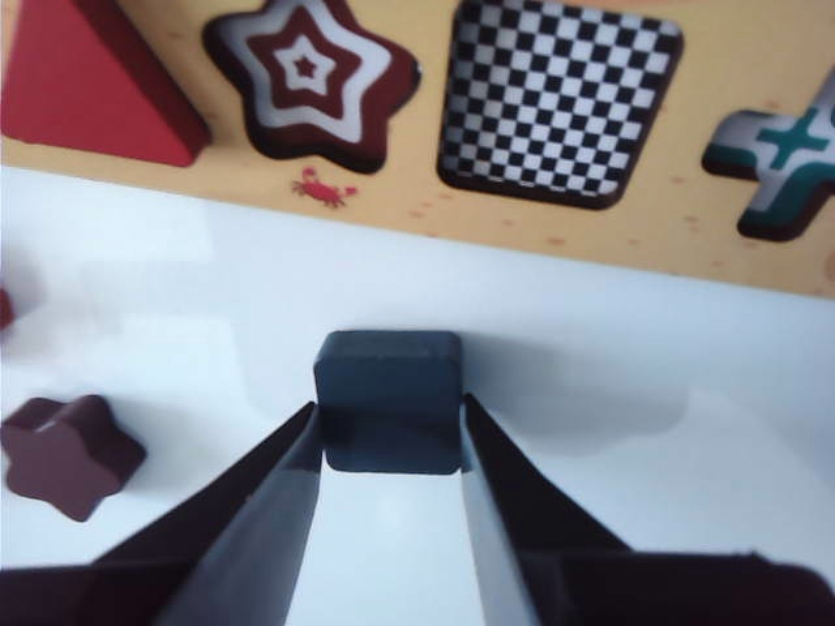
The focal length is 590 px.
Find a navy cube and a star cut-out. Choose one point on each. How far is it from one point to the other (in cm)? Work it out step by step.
Navy cube: at (389, 399), depth ≈ 12.3 cm
Star cut-out: at (312, 81), depth ≈ 10.5 cm
Offset in the image plane ≈ 6.0 cm
Depth offset = 12.3 - 10.5 = 1.8 cm
Straight-line distance = √(offset in the image plane² + depth offset²) = √(6.0² + 1.8²) = 6.3 cm
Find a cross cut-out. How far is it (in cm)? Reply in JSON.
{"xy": [773, 153], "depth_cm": 10.4}
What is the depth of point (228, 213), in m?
0.13
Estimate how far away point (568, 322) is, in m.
0.13
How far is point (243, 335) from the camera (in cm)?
14.3
